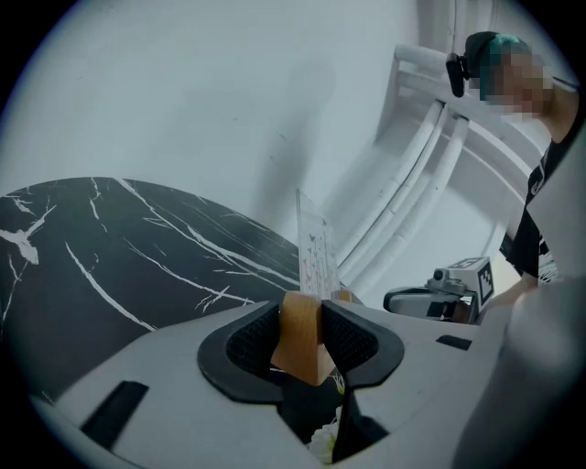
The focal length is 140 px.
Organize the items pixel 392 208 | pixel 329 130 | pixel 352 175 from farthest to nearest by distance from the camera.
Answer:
pixel 352 175 → pixel 392 208 → pixel 329 130

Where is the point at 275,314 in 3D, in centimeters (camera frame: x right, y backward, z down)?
(-1.5, -9.9, 6.3)

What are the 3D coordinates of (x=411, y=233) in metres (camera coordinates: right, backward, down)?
(0.519, -0.507, -0.005)

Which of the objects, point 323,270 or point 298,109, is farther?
point 298,109

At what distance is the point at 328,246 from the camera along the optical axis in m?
0.146

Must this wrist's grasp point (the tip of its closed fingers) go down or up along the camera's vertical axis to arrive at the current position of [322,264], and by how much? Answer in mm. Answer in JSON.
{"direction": "up", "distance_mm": 24}

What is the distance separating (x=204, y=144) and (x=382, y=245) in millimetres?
754

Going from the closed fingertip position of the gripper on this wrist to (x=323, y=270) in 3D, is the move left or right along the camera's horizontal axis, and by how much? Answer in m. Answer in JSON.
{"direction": "right", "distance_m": 0.020}

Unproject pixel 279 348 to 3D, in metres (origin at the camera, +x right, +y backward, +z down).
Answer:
(-0.012, -0.095, 0.095)

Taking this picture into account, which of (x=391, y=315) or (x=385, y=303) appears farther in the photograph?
(x=385, y=303)

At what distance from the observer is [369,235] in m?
0.608

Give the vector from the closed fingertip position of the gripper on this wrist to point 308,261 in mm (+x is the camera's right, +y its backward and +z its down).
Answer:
(4, -7, -30)

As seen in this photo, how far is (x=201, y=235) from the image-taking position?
216mm

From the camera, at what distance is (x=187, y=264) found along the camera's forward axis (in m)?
0.150

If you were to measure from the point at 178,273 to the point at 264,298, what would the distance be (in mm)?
119

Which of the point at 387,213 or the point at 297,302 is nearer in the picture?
the point at 297,302

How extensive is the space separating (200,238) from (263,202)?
33.0 cm

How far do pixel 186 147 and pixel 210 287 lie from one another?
1.046 feet

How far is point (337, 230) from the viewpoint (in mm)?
855

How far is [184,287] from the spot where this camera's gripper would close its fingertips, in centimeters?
12.9

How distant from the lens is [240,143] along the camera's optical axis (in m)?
0.323

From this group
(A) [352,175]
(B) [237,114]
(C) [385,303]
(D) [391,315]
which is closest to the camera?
(D) [391,315]

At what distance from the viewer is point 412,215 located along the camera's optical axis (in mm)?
508

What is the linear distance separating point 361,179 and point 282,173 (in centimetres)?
58.9

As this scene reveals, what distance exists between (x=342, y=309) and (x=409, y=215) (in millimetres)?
660

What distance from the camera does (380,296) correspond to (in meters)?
0.601

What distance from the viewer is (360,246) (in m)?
0.623
